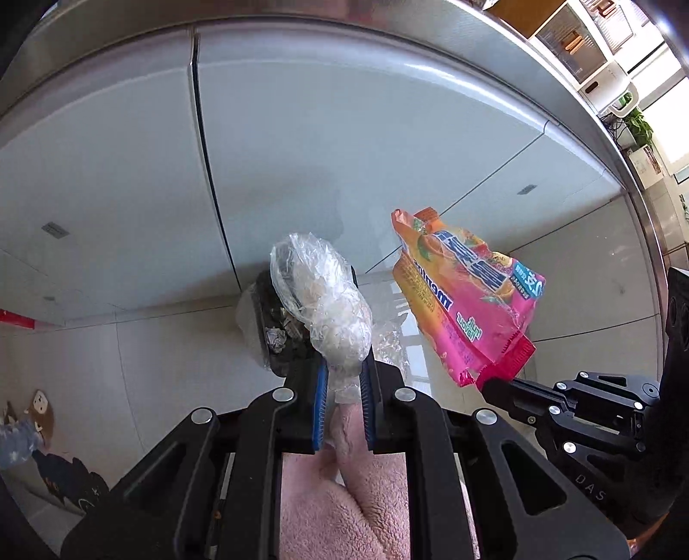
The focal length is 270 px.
**How far does the camera sit from the spot at column 238, row 353, in m?**
0.705

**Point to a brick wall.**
not found

**Say the depth of the wrapper located at column 465, row 297. Report lengths in m.**
0.155

**When you look at this picture and think about how far things are from the camera, which would you say is nearer, the spot at column 339, row 65 or the bin?**
spot at column 339, row 65

